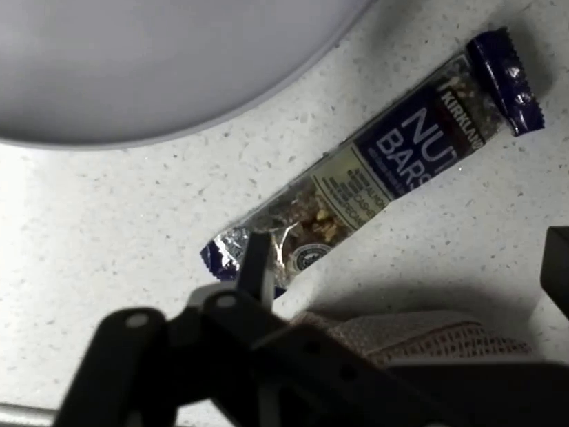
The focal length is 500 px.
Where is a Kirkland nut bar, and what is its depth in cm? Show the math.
Pixel: (472, 98)
Opposite edges: (208, 269), (524, 72)
Span in pixels = sqrt((524 - 208)**2 + (269 - 72)**2) = 372 px
Actual span ~ 16.2 cm
Distance from the camera = focal length * actual span / span in pixels = 500 * 16.2 / 372 = 21.8 cm
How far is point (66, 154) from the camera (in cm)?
21.4
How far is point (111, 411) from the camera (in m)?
0.081
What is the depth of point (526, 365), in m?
0.092
